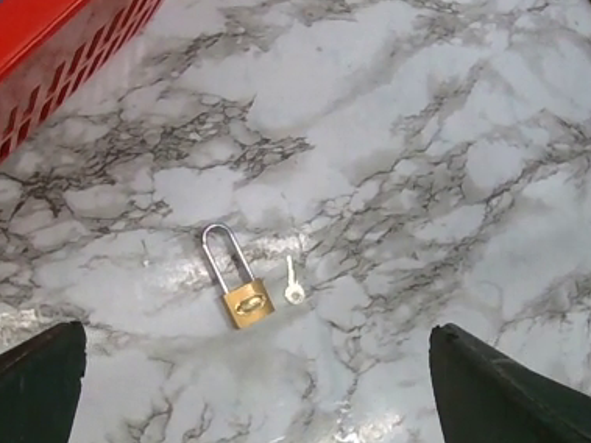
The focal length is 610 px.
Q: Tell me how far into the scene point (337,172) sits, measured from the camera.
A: Approximately 47.6 centimetres.
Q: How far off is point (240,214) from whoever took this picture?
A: I'd estimate 43.8 centimetres.
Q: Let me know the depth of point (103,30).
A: Maybe 31.9 centimetres.
